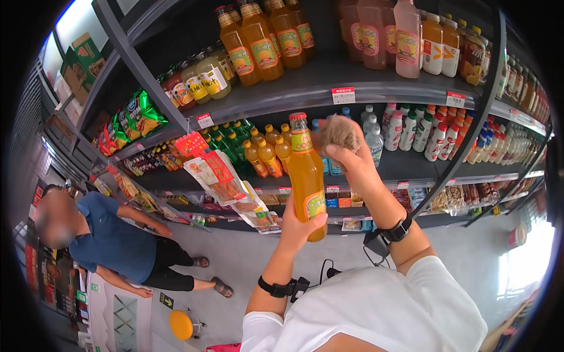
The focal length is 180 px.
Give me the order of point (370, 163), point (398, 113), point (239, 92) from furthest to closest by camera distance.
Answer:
point (398, 113) → point (239, 92) → point (370, 163)

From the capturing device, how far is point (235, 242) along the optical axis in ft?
5.108

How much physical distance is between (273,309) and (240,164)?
2.273ft

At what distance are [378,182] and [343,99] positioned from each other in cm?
20.1

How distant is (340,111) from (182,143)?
0.594 metres

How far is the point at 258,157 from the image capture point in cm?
70.4

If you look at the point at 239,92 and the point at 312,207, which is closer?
the point at 312,207

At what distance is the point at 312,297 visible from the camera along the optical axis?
0.318 meters

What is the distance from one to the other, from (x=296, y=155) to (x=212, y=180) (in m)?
0.427

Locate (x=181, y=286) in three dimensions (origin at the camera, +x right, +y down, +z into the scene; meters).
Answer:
(-0.794, 0.800, 1.051)

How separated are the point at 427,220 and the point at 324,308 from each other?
3.133ft

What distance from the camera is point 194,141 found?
19.41 inches

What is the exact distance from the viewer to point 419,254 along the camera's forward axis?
277mm

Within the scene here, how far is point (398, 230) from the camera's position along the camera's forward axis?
0.285 meters

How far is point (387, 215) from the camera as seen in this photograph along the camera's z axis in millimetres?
286

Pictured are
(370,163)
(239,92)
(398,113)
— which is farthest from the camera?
(398,113)

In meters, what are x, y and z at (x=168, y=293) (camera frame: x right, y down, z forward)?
(-1.274, 1.216, 1.388)

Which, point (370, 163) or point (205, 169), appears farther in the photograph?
point (205, 169)

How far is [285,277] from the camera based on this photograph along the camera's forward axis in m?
0.363

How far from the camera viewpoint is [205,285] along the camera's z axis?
1.212 metres

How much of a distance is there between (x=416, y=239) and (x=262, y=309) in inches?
14.62

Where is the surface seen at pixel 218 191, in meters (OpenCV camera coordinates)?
(-0.251, 0.030, 0.650)
